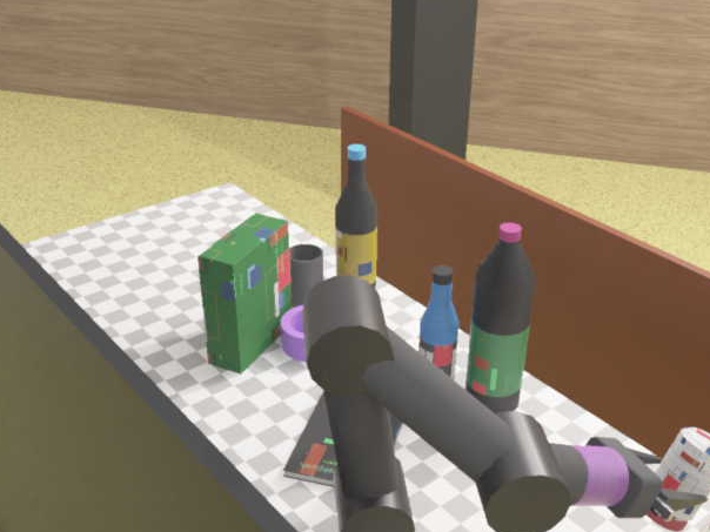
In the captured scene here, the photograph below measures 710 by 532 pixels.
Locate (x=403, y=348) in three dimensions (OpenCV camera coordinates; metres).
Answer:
(0.046, 0.078, 0.820)

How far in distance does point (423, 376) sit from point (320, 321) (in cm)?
11.0

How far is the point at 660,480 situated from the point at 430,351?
0.480 meters

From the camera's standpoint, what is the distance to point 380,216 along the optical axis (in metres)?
2.221

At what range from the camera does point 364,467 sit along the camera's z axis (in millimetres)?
892

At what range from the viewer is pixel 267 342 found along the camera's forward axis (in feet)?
4.883

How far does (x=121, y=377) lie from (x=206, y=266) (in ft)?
1.706

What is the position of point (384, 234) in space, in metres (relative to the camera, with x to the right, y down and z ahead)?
(0.077, -0.082, 2.229)

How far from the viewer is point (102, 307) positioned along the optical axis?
5.267ft

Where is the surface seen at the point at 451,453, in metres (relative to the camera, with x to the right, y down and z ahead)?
(0.091, 0.177, 0.809)

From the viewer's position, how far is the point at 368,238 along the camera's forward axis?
154.6cm

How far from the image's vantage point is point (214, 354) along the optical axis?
1438 millimetres

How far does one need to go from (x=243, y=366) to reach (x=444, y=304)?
0.366 m

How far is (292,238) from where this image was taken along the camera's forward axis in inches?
72.17

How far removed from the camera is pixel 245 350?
142.4cm

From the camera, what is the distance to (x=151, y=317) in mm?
1576

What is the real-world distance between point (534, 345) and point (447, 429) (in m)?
1.154
